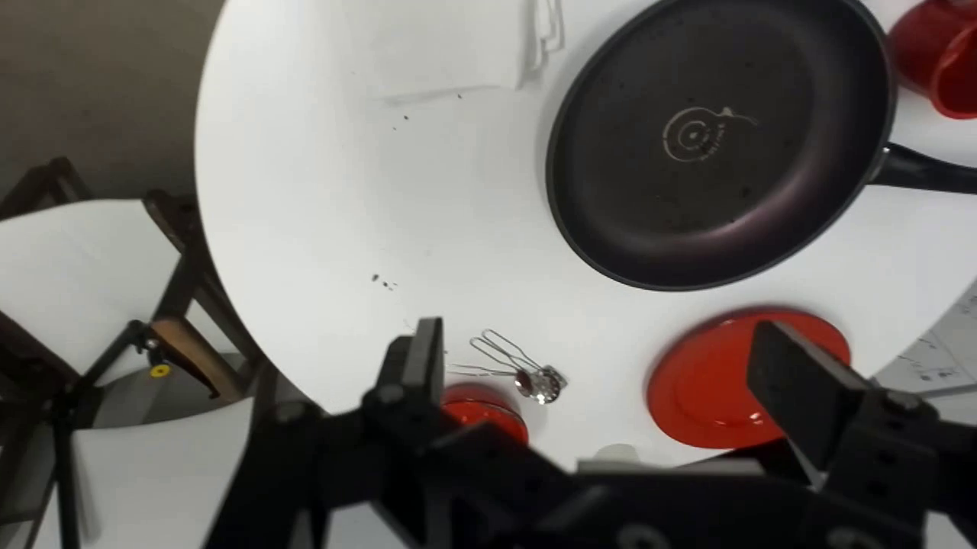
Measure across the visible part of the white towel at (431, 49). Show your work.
Real size ≈ 17.9 cm
Opposite edges: (353, 49), (554, 49)
Size in pixels = 554 - 353 = 201 px
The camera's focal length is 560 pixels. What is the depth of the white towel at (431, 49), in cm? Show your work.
Depth = focal length * real size / size in pixels = 560 * 17.9 / 201 = 49.9 cm
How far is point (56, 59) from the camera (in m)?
1.212
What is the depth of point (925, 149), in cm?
57.7
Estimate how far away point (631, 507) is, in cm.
7.9
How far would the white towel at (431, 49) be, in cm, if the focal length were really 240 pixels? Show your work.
Depth = focal length * real size / size in pixels = 240 * 17.9 / 201 = 21.4 cm
